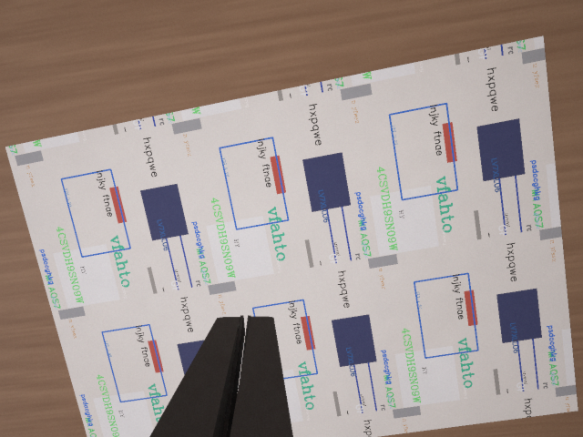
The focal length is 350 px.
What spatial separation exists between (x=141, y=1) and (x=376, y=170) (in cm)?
15.5

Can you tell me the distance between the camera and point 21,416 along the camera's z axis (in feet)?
0.736

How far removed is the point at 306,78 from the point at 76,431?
0.843 ft

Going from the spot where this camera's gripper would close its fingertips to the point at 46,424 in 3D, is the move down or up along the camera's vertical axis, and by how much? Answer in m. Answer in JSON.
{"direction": "down", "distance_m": 0.106}

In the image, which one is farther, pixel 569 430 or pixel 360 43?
pixel 569 430

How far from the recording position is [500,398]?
20.6 centimetres

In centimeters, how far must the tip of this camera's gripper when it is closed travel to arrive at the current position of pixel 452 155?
15.4

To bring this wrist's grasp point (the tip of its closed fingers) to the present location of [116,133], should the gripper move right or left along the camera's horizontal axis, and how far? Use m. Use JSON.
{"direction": "left", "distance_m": 0.087}

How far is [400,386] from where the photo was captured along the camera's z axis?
0.208m

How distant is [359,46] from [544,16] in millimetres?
93

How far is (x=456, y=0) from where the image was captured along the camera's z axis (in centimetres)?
17.9

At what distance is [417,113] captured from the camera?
18.7 cm

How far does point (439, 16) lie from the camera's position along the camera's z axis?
181mm

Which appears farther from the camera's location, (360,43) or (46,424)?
(46,424)

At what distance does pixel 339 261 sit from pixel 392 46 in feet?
0.387

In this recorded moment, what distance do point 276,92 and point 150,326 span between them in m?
0.155

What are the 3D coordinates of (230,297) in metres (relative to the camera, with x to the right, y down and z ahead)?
(-0.035, 0.046, 0.206)

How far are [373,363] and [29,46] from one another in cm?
26.3

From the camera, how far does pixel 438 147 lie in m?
0.189

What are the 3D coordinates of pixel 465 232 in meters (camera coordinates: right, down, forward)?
(0.096, 0.008, 0.194)

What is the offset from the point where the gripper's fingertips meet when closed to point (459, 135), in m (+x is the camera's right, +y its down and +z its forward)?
(0.100, -0.070, 0.103)

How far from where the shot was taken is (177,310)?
209 millimetres

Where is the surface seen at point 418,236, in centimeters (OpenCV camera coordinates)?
(7.1, 1.0, 19.6)

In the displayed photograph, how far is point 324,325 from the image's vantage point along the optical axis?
20.6 cm

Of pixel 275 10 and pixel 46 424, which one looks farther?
pixel 46 424
